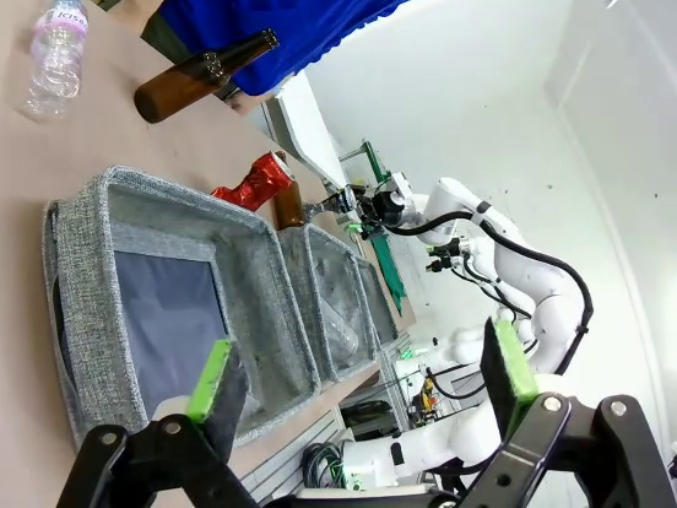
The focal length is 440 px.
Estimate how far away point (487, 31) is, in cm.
238.4
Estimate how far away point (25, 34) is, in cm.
36.4
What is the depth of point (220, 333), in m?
0.495
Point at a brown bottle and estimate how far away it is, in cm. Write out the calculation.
Position in the image: (204, 73)
Edges: (196, 54), (216, 90)
Apparent span = √((216 - 196)² + (90 - 54)²) = 41 px
Actual span ≈ 5.0 cm
Distance from the camera = focal length × actual span / apparent span = 440 × 5.0 / 41 = 53.7 cm
